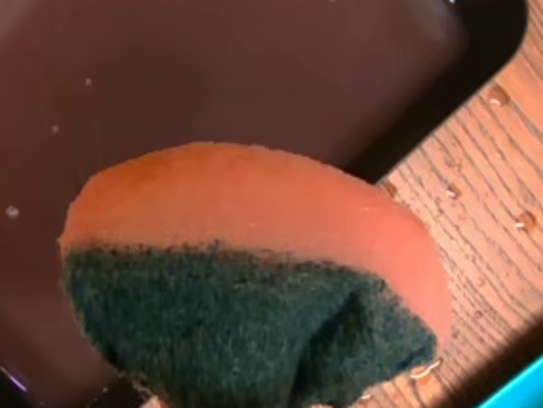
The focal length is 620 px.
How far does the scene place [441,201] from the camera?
28.8 centimetres

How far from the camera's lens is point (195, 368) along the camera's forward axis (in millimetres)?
68

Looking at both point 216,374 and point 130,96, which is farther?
point 130,96

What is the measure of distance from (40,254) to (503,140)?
21.3 cm

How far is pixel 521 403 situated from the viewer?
298mm

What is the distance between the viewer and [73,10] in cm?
25.4

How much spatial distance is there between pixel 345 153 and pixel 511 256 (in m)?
0.09

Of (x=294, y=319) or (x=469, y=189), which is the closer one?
(x=294, y=319)

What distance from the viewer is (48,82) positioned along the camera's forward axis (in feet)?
0.84

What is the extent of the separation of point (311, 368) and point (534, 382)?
25.9cm

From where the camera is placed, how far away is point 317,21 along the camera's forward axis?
0.27 m

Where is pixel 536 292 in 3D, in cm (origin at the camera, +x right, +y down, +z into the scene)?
(12.3, 4.2, 29.8)

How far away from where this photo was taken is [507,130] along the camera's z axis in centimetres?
29.0

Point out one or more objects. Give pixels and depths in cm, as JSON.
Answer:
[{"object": "dark tray", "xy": [130, 77], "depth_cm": 26.0}]

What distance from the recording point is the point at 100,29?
0.26 meters

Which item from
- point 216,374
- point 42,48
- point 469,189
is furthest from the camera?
point 469,189

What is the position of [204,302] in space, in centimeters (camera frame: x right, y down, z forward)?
(-0.7, 1.1, 6.8)

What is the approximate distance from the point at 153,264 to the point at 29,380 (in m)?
0.23
